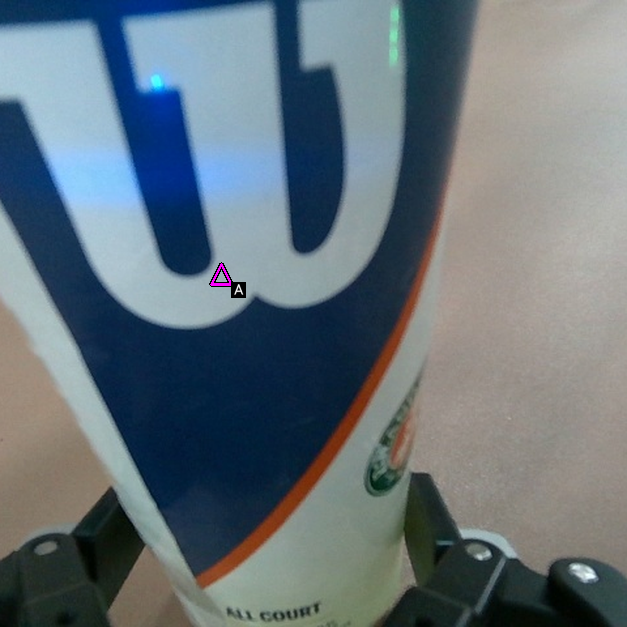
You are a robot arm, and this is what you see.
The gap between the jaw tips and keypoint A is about 4.7 inches.
